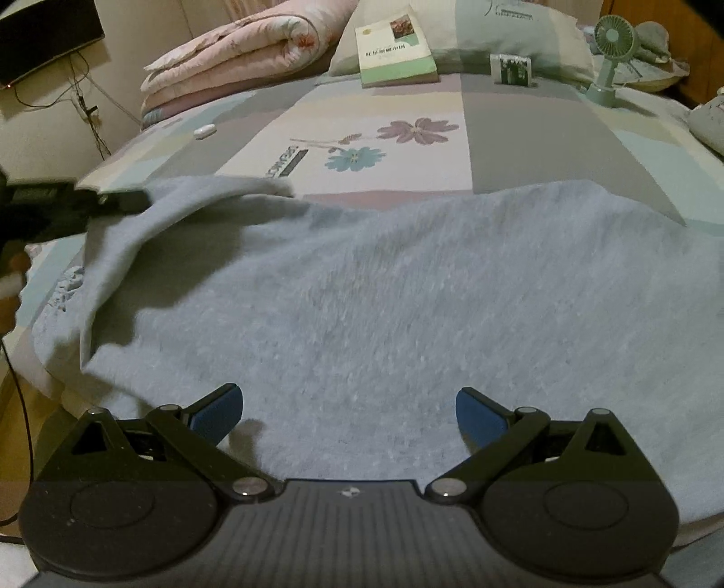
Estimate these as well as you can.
Which of the spot at pixel column 589, row 284 and the spot at pixel column 454, row 179 is at the greater distance from the camera? -> spot at pixel column 454, row 179
The spot at pixel column 272, row 103 vs the spot at pixel column 317, row 171: is the first one nearer the camera? Answer yes or no. -> No.
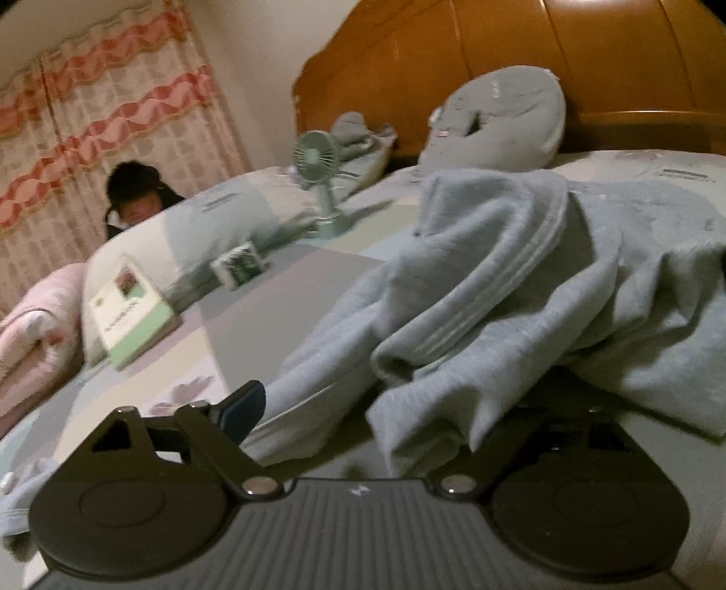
Which of the spot at pixel column 213, row 171 and the spot at pixel column 247, row 332 is at the greater distance from the camera? -> spot at pixel column 213, row 171
The spot at pixel column 348, row 150 vs the spot at pixel column 248, row 32: is the first one nearer the camera? Answer yes or no. -> Yes.
